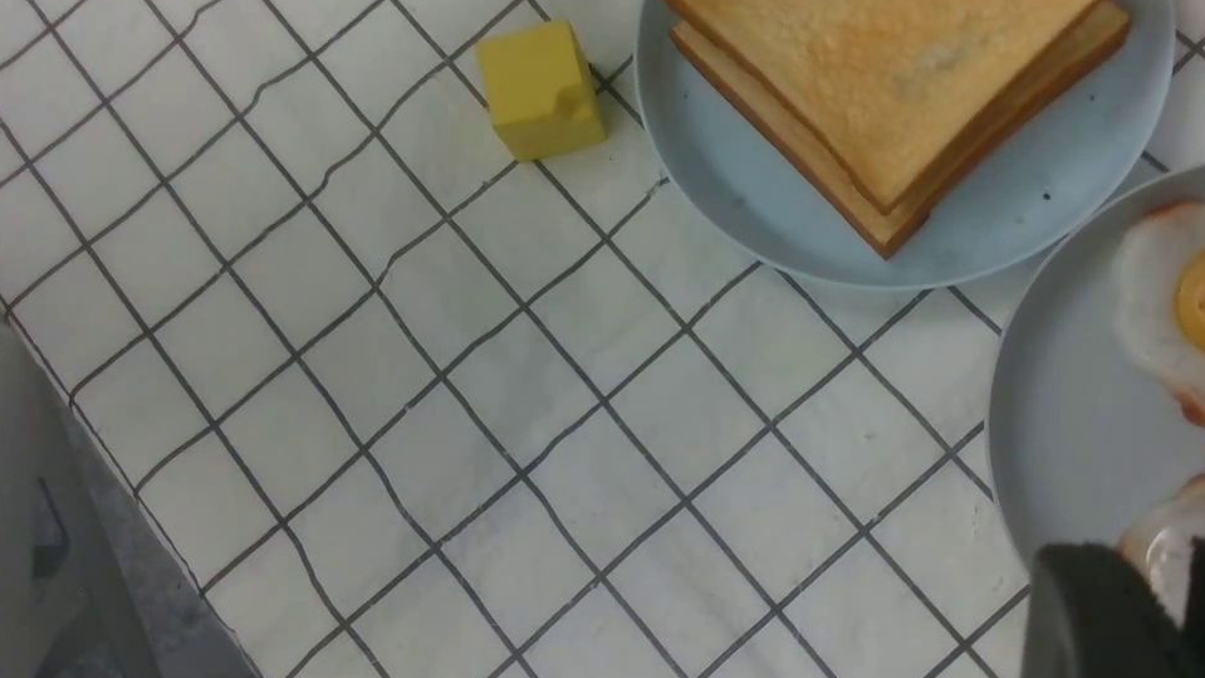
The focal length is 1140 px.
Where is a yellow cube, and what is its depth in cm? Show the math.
Pixel: (533, 62)
Endpoints: (522, 30), (556, 154)
Size in the image = sqrt((556 - 522)^2 + (154 - 30)^2) = 129 px
Physical size ≈ 4.6 cm
Distance from the camera = focal length * physical size / size in the image = 1140 * 4.6 / 129 = 40.7 cm
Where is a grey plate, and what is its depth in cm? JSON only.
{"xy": [1097, 449], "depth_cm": 37.7}
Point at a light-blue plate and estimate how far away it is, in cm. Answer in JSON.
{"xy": [1068, 156], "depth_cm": 40.1}
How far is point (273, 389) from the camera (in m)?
0.43
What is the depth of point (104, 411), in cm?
44.2
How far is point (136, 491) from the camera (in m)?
0.43
